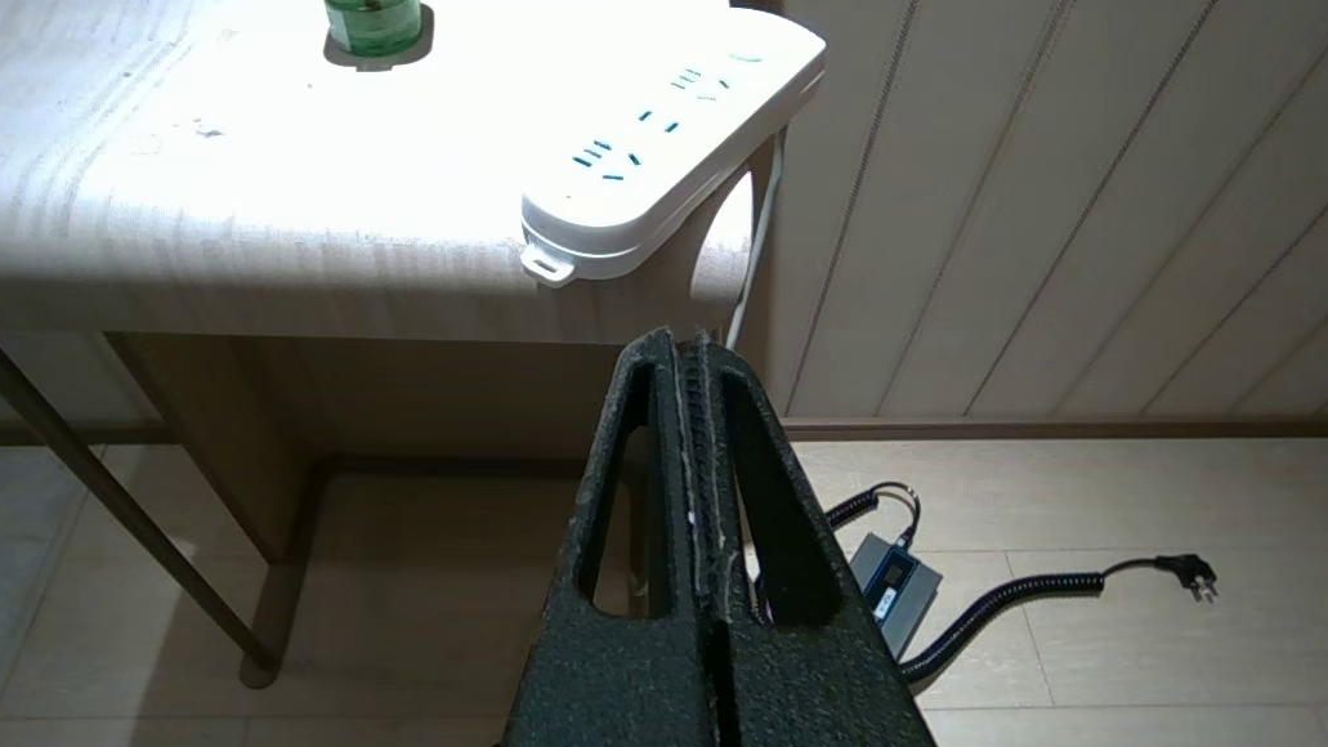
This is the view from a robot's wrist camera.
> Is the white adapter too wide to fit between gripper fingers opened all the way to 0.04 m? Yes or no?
Yes
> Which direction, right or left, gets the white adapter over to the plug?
Right
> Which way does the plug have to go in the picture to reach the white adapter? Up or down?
Up
